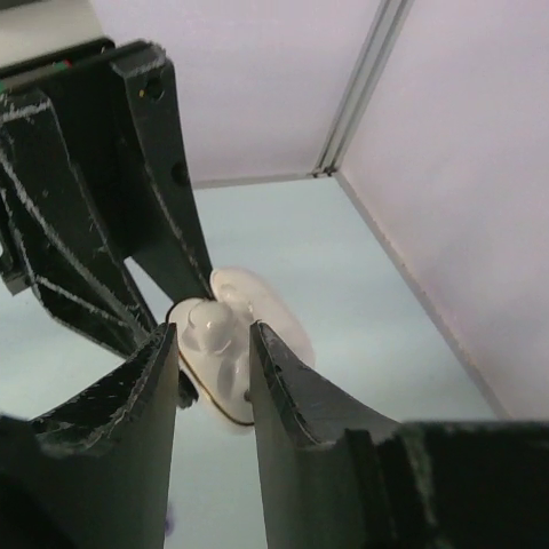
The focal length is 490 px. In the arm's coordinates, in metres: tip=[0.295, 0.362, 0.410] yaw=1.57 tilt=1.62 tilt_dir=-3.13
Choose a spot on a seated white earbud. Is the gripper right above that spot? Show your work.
Seated white earbud: pixel (213, 323)
Going straight down, the gripper lands at: (200, 375)
Error right in the image ≈ 0.003 m
Error up in the image ≈ 0.016 m
Image right, in the arm's axes = (cos(yaw), sin(yaw)) = (cos(1.57), sin(1.57)) = (0.001, 1.000)
Image up, in the arm's axes = (-sin(yaw), cos(yaw)) = (-1.000, 0.001)
Move = error right × image right + error up × image up = 0.003 × (0.001, 1.000) + 0.016 × (-1.000, 0.001) = (-0.016, 0.003) m
New position = tip + move = (0.295, 0.362) + (-0.016, 0.003) = (0.279, 0.365) m
Distance to move = √((-0.016)² + 0.003²) = 0.016 m
Lined up (within 0.02 m)? 0.016 < 0.02, so yes
